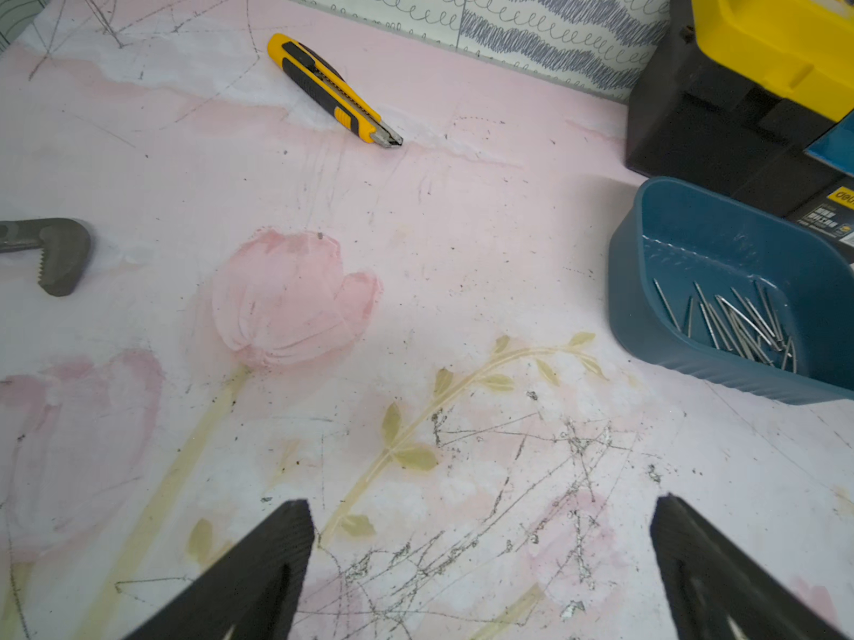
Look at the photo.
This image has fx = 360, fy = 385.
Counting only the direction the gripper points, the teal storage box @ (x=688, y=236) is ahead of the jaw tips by 308 millimetres.
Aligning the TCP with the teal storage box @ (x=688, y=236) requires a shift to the right.
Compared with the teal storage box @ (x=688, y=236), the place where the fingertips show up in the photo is lower.
